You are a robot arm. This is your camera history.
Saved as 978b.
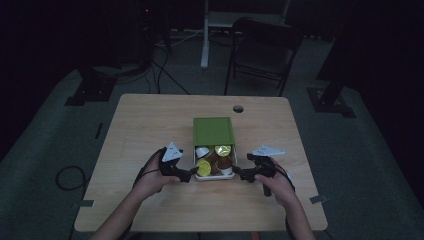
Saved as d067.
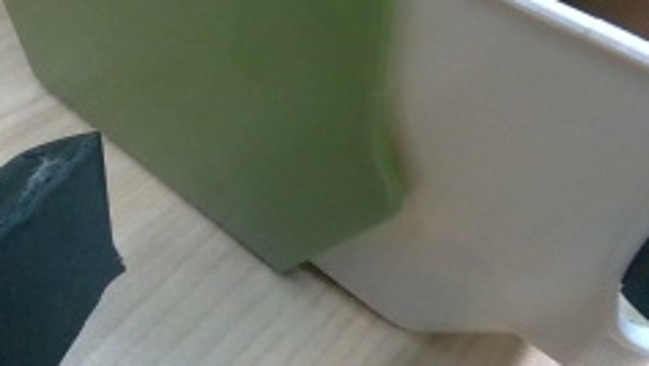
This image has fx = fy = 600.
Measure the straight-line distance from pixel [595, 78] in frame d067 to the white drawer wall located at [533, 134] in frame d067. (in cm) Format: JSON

{"value_cm": 1.3}

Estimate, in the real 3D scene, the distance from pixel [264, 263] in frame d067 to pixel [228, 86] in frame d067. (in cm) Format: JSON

{"value_cm": 7.0}

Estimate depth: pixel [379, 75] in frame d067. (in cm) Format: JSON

{"value_cm": 9.2}

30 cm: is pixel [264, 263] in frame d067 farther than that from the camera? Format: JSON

{"value": false}

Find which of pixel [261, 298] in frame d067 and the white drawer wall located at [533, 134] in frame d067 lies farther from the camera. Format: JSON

{"value": "pixel [261, 298] in frame d067"}

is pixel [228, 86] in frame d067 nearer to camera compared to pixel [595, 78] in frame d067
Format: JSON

{"value": false}

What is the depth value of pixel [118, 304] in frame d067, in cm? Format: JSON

{"value_cm": 16.9}

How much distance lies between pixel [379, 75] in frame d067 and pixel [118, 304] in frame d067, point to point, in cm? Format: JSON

{"value_cm": 11.4}

